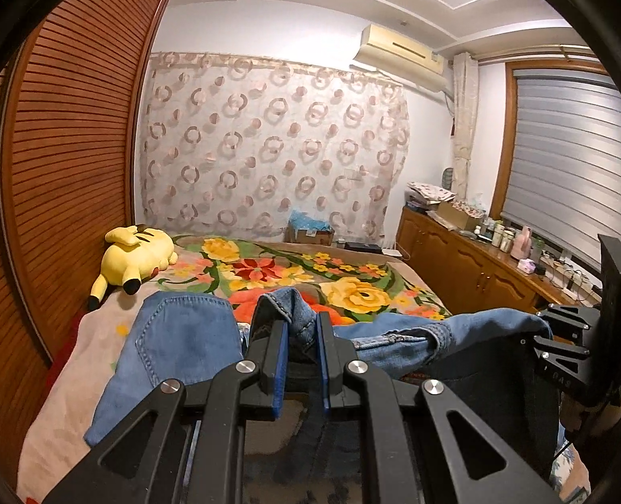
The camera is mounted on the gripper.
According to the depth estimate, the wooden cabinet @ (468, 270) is 1.4 meters from the camera.
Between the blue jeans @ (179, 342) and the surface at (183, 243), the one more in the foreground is the blue jeans @ (179, 342).
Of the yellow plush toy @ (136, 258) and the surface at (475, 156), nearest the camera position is the yellow plush toy @ (136, 258).
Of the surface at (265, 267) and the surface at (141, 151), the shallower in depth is the surface at (265, 267).
